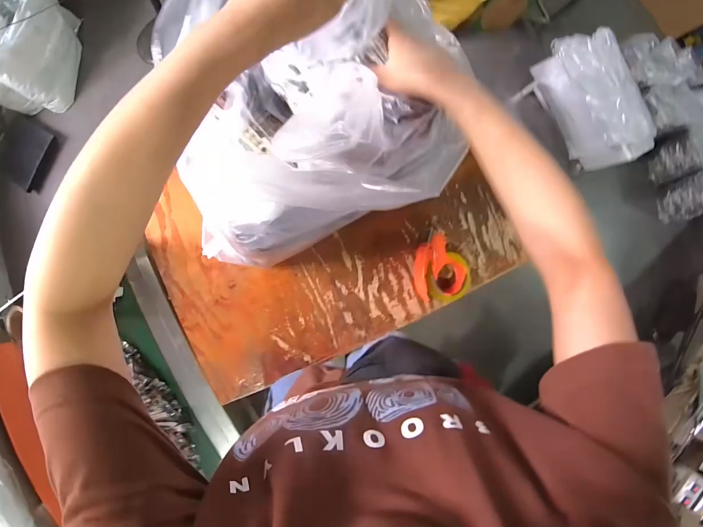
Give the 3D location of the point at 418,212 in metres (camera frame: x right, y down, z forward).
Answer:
(0.158, -0.120, 0.819)

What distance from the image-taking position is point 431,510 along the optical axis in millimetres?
173

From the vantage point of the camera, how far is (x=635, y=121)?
1066 millimetres

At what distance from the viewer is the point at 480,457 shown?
7.71 inches

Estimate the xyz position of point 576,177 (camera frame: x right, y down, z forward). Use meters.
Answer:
(1.370, -0.523, 1.775)

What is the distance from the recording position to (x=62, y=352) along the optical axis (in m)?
0.139

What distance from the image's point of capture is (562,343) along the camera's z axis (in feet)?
0.830

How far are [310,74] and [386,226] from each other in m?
0.471

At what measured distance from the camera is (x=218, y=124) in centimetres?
43.6

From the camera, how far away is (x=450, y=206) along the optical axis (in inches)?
32.87

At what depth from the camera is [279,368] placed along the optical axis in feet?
2.497

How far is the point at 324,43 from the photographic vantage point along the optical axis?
341 millimetres

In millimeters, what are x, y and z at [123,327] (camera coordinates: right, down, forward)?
(-532, 149, 693)

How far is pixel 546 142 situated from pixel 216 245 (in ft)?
5.952
